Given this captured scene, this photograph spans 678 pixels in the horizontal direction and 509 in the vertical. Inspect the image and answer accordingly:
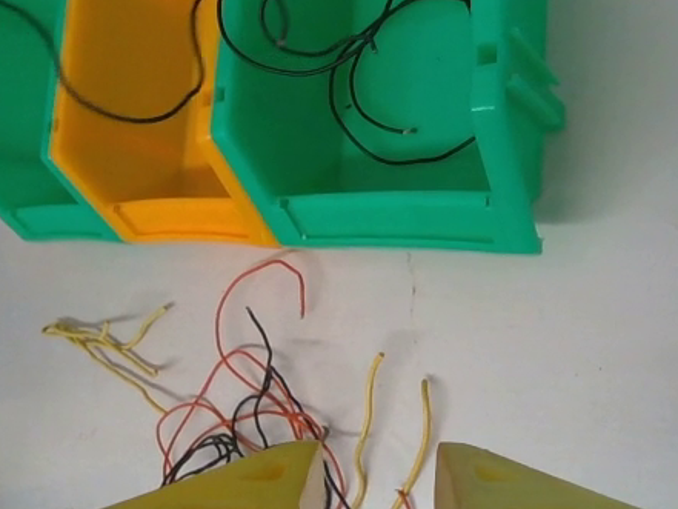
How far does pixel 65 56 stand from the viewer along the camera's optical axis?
0.318m

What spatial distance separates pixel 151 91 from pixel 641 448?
307 mm

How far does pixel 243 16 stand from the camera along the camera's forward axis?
244mm

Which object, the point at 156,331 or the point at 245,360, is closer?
the point at 245,360

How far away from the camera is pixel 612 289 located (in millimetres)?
223

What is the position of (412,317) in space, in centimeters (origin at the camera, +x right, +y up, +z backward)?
(3.4, -2.9, -27.5)

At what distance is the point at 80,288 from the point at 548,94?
0.352 m

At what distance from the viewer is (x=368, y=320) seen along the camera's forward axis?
0.289 m

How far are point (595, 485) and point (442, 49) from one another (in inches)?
7.60

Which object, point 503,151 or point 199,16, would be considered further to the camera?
point 199,16

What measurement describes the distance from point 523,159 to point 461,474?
0.146 metres

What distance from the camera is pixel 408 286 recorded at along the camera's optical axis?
0.277 metres

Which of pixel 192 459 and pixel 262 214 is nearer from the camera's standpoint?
pixel 262 214

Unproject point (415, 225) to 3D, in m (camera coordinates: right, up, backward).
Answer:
(0.030, 0.011, -0.234)

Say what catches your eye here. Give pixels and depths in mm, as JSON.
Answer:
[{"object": "orange bin", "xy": [145, 179], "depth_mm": 352}]

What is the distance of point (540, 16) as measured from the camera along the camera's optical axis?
0.779ft

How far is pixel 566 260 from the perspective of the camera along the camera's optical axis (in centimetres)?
23.5

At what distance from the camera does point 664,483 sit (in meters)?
0.208
